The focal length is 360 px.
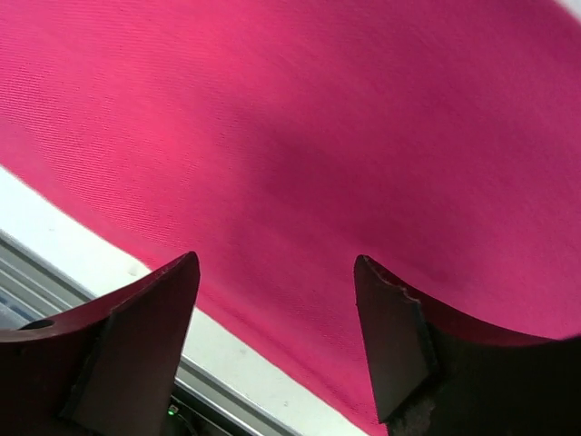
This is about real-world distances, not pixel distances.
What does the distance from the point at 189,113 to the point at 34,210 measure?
0.160 m

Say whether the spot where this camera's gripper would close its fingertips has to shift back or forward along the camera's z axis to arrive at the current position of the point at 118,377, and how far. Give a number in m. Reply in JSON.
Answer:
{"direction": "back", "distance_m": 0.069}

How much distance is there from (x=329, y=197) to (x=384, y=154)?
0.031m

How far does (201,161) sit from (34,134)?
10.9 cm

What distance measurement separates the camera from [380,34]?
11.8 cm

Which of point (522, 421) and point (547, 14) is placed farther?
point (547, 14)

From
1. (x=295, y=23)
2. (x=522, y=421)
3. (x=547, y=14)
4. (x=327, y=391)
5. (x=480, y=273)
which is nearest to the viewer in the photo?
(x=522, y=421)

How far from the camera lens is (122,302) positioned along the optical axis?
0.298ft

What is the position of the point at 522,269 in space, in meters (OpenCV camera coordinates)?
(0.095, 0.019, 0.145)

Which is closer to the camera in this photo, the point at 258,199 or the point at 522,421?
the point at 522,421

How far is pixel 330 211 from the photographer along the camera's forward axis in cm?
16.2

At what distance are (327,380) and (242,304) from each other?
0.074 metres

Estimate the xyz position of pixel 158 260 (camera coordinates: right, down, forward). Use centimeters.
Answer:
(-8.4, 2.3, 22.4)

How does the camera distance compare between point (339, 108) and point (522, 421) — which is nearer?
point (522, 421)

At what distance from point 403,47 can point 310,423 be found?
0.842 ft

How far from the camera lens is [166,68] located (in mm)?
152

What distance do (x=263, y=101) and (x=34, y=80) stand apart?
12.7cm

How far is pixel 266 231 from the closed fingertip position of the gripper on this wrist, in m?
0.035

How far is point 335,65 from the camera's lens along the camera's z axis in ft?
0.420

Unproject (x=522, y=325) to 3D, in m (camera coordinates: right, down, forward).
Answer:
(0.104, 0.046, 0.158)

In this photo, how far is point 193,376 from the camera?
288 mm

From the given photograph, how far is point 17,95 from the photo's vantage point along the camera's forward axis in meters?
0.189

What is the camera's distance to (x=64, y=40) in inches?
6.35

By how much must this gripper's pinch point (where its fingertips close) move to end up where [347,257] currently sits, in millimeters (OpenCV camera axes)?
(34, 0, 23)

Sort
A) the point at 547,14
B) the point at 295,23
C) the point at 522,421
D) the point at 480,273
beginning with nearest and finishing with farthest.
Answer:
the point at 522,421, the point at 547,14, the point at 295,23, the point at 480,273

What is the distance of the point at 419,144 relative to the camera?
133 millimetres

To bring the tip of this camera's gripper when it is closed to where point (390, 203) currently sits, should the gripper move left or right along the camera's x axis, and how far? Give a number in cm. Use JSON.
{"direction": "right", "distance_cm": 4.9}
